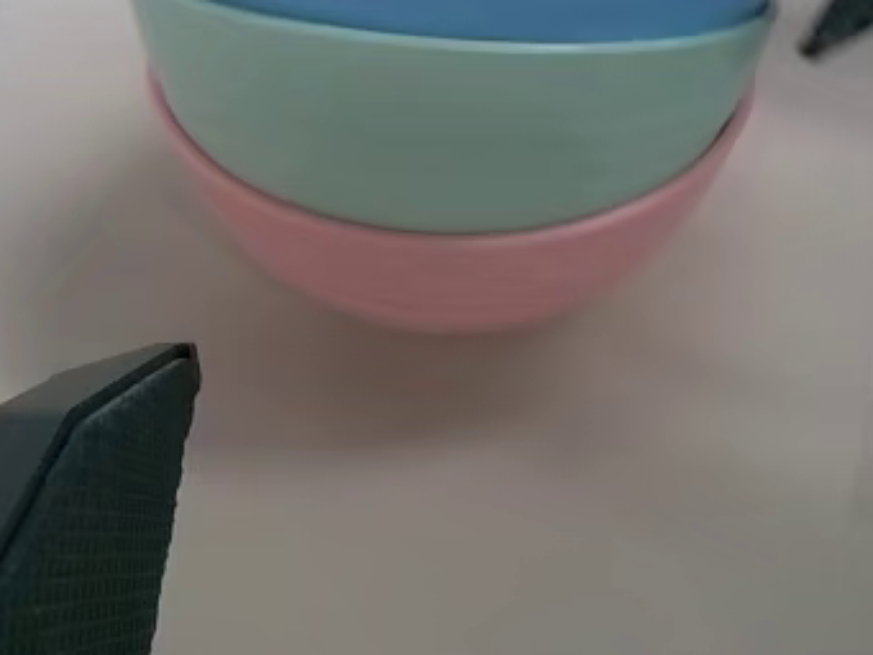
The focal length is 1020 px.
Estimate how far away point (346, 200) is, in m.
0.182
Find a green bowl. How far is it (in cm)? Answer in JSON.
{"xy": [377, 129], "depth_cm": 17.1}
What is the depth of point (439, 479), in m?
0.208
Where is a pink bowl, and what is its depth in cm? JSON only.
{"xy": [428, 282], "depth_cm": 19.2}
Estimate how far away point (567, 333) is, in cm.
23.5
